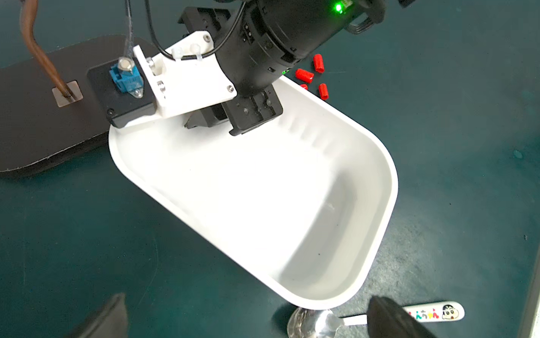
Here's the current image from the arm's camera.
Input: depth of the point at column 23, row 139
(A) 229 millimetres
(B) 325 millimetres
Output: (A)
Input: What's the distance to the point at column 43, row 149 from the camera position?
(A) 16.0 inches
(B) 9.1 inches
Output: (B)
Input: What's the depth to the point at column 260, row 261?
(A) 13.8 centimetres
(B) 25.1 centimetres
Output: (B)
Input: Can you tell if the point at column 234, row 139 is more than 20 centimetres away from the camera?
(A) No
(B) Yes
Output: (B)
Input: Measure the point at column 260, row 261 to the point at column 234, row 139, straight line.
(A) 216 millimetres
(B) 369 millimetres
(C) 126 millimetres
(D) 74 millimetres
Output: (C)
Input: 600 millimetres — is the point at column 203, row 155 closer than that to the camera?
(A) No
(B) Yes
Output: (B)
